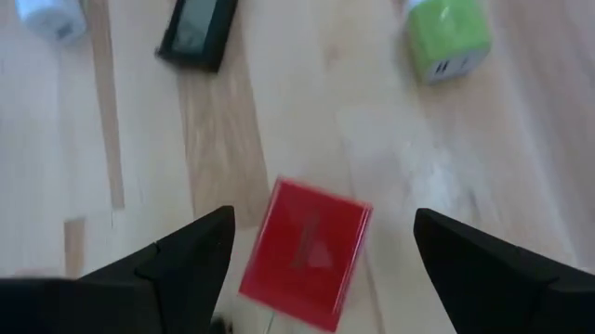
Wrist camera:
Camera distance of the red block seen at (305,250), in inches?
5.0 inches
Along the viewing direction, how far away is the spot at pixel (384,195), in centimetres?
15.2 centimetres
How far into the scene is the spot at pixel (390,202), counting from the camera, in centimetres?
15.1 centimetres
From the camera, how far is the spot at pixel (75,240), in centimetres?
18.4 centimetres
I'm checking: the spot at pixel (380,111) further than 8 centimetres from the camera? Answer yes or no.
Yes
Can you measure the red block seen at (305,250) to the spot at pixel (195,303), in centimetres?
5.8 centimetres
